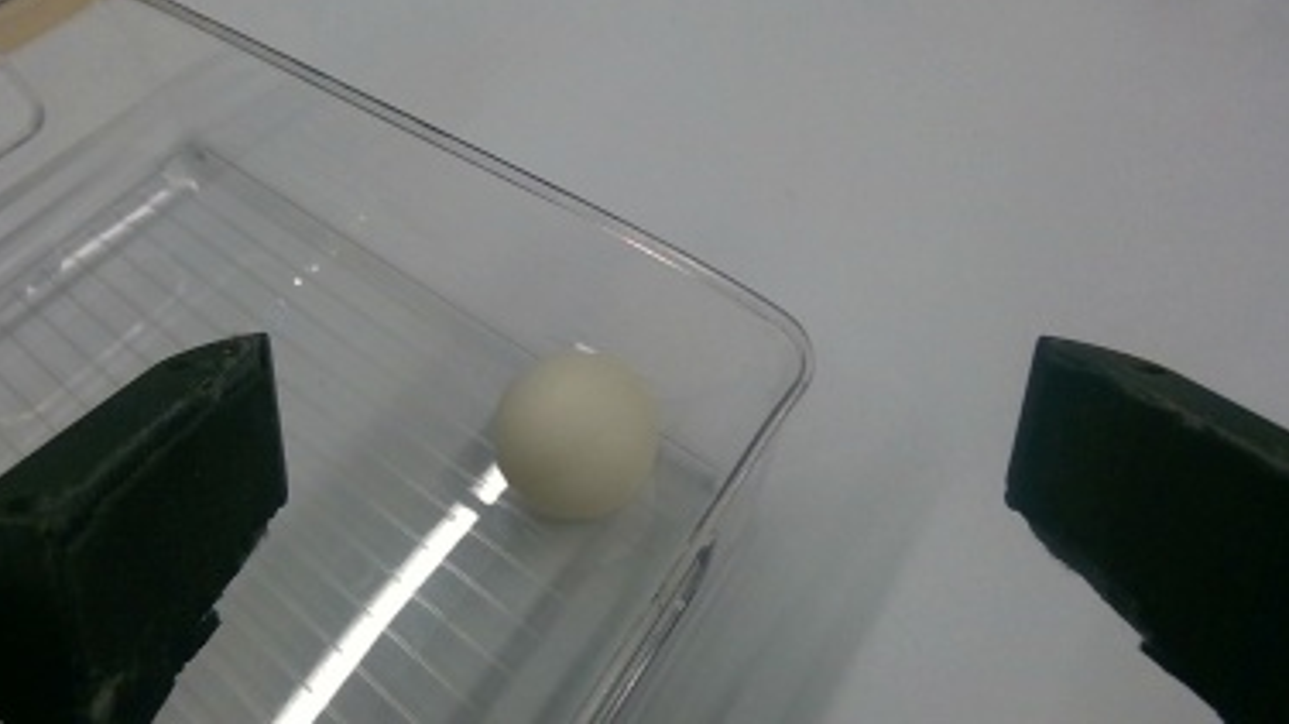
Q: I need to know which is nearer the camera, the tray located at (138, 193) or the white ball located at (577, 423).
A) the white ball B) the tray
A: A)
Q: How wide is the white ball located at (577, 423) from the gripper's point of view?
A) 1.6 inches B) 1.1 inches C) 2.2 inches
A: A)
